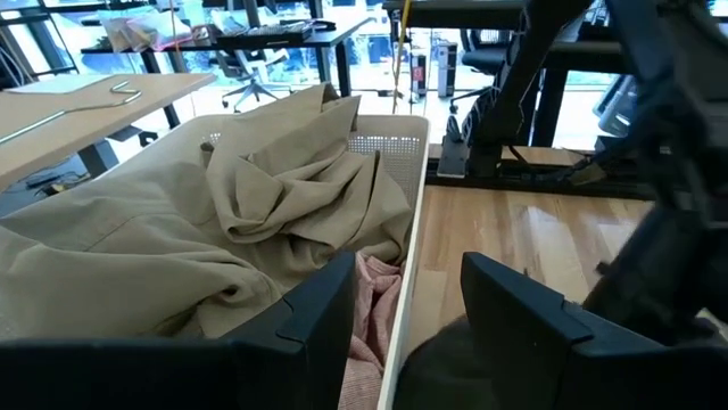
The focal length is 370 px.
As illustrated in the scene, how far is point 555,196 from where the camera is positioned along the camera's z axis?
676 mm

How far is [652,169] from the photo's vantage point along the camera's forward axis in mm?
229

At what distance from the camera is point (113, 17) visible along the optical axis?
6.337ft

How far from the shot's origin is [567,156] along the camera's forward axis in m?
0.77

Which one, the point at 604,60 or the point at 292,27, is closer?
the point at 604,60

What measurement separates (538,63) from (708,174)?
11.81 inches

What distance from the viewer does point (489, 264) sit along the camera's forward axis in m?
0.09

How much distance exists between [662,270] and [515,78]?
0.34 metres

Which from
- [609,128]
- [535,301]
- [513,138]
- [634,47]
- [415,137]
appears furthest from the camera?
[609,128]

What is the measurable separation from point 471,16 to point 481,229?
26.99 inches

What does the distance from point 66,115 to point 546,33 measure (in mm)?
1246

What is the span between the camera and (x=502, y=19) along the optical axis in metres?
0.98

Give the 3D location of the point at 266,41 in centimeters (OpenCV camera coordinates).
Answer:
(-54.6, -90.8, 198.9)

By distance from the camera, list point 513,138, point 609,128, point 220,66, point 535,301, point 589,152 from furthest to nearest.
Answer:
point 220,66 → point 609,128 → point 589,152 → point 513,138 → point 535,301

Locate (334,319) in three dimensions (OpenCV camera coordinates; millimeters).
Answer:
(-7, 23, 78)

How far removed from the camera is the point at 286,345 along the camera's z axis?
2.26 inches

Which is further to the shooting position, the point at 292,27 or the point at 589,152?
the point at 292,27

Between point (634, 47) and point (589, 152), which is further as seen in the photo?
point (589, 152)

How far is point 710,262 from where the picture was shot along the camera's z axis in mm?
214

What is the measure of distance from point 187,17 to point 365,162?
2461mm

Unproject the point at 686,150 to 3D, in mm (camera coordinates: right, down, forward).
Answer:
(191, -35, 217)

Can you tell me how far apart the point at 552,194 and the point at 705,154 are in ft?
1.62

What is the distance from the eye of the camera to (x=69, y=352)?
1.42 inches
